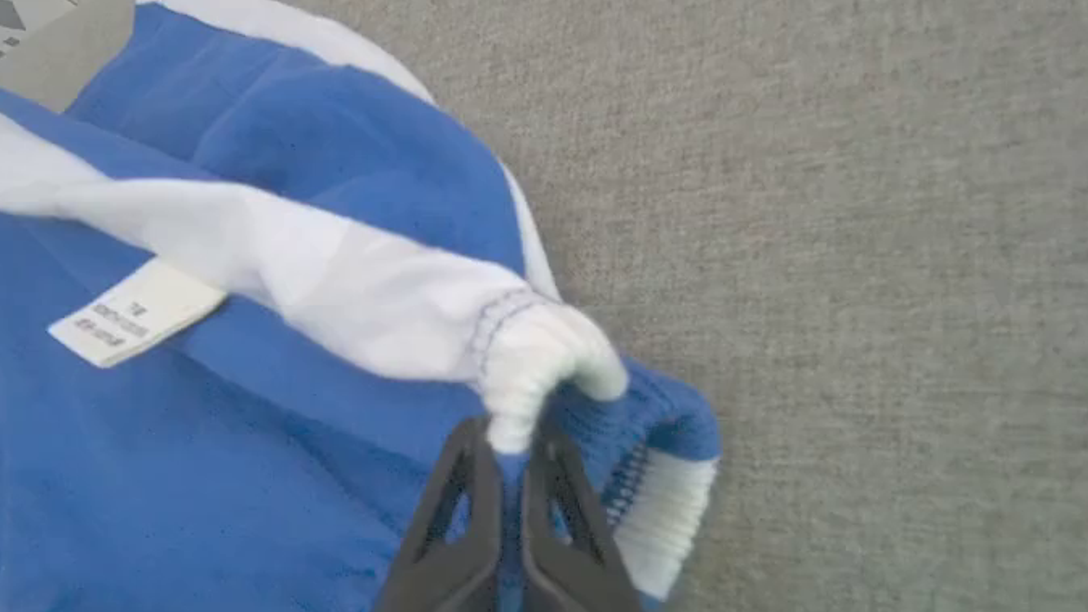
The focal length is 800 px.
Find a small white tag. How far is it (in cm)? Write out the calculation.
Location: (159, 299)
Edges: (78, 353), (193, 278)
Apparent span = sqrt((193 - 78)^2 + (353 - 278)^2) = 137 px
Physical span ≈ 2.7 cm
Depth = focal length * physical span / apparent span = 800 * 2.7 / 137 = 15.8 cm
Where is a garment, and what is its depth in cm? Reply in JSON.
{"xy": [173, 496], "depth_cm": 14.9}
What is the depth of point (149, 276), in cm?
16.4
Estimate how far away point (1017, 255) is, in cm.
10.6
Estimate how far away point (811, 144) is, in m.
0.128
